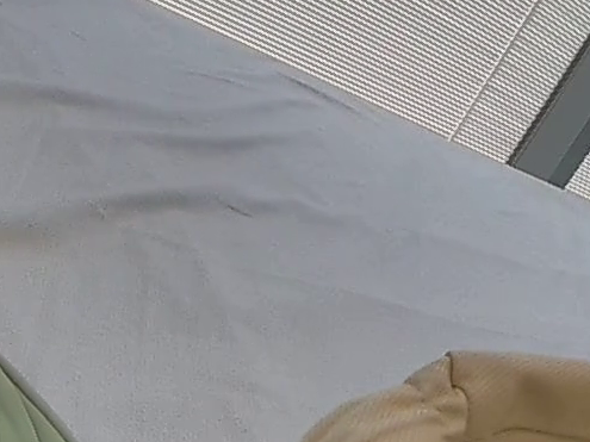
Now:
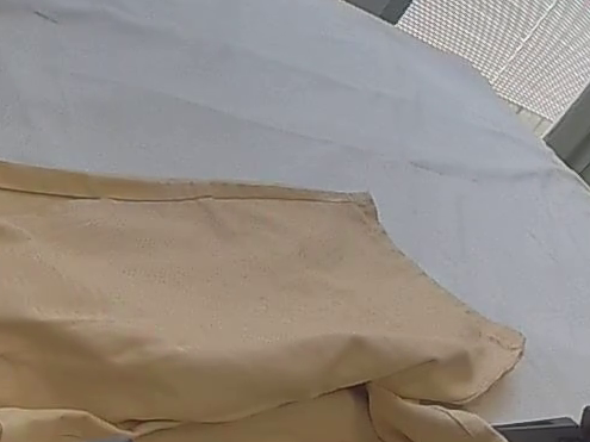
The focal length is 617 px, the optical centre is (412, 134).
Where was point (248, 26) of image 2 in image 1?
[428, 206]
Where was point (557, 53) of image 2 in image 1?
out of view
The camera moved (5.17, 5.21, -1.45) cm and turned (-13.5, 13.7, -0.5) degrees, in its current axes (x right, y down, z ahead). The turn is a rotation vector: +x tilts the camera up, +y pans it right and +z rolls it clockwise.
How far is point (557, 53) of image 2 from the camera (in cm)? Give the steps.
Same point in image 1: out of view, so can't triangulate
Depth by eye ≈ 207.2 cm
